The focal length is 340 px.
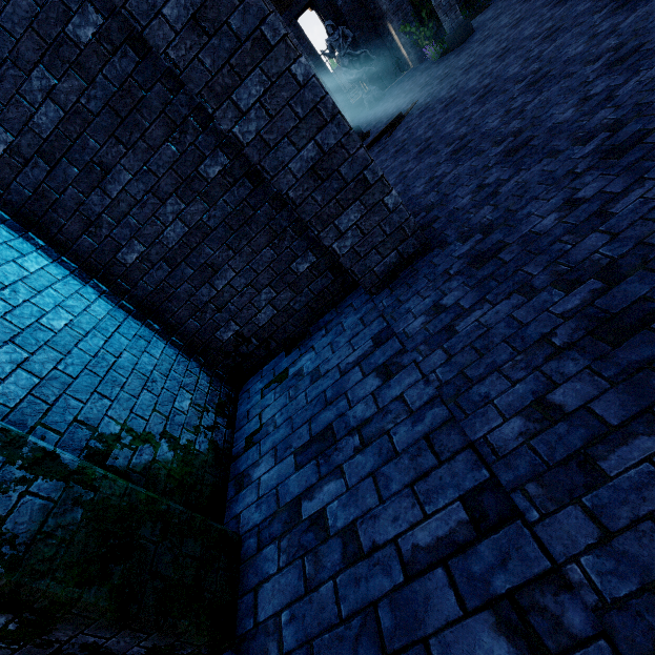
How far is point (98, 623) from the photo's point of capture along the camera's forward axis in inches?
78.7

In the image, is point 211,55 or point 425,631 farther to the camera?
point 211,55

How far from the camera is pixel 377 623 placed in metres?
1.92

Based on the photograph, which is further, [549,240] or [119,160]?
[119,160]

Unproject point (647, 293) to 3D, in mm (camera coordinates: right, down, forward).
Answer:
(1988, -208, 2099)

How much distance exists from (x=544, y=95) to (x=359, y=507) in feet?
19.9

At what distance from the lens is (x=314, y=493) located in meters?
2.87

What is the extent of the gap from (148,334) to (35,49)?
119 inches

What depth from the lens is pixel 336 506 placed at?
262 cm

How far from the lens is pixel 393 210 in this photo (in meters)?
3.93

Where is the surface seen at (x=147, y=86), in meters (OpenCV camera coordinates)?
(-1.85, -2.47, 3.46)

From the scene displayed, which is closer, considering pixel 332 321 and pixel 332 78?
pixel 332 321

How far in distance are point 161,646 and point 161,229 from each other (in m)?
3.91

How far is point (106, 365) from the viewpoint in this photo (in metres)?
3.53

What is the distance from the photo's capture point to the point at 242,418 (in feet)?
15.1

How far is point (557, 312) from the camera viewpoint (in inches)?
95.7

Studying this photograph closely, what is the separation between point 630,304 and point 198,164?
4163 millimetres

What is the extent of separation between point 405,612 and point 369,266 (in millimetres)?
3309

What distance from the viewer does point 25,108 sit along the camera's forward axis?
339 centimetres

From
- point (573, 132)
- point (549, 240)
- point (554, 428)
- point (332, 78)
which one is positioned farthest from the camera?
point (332, 78)

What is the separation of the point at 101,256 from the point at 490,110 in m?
6.61

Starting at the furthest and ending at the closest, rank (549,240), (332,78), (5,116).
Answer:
(332,78) > (5,116) > (549,240)

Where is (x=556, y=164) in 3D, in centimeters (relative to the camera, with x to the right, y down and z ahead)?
(245, -174, 361)
